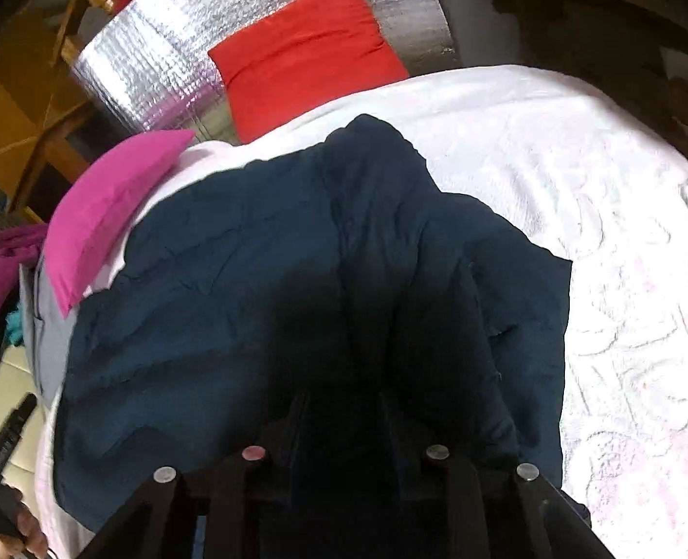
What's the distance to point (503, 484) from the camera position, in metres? 0.058 metres
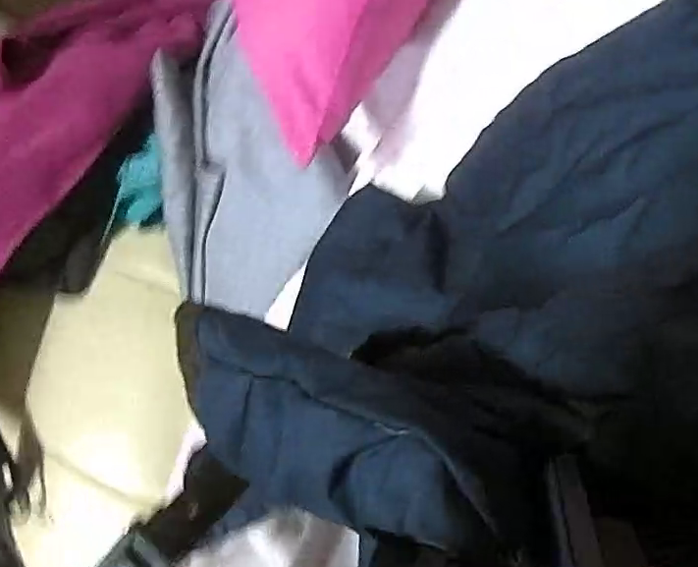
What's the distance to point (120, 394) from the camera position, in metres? 0.755 metres
